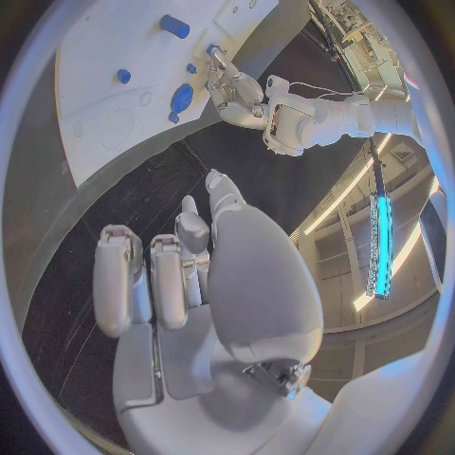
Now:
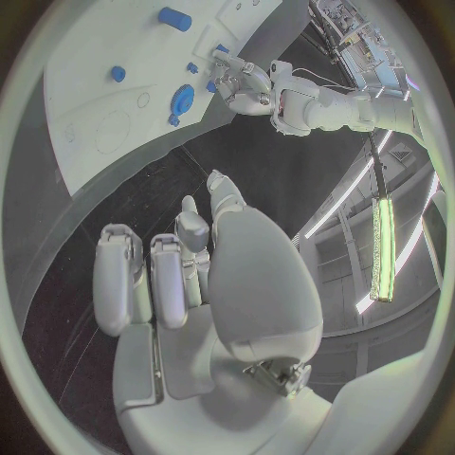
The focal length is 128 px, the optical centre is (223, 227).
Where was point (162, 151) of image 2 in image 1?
[163, 146]
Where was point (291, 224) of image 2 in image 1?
[290, 220]
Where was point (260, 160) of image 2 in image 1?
[259, 156]
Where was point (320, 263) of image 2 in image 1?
[319, 259]
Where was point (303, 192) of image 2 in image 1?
[302, 189]
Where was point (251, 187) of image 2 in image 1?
[250, 182]
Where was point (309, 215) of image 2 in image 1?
[308, 211]
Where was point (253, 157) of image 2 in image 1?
[252, 153]
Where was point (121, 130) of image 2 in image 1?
[125, 127]
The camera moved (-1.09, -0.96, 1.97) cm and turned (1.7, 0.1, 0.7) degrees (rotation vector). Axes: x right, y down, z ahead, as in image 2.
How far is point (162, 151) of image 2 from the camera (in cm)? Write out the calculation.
Match in image 1: (163, 146)
Lens distortion: too large to triangulate
Estimated depth ~ 33.9 cm
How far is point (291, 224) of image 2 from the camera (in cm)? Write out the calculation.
Match in image 1: (290, 220)
Lens distortion: too large to triangulate
Estimated depth ~ 129.0 cm
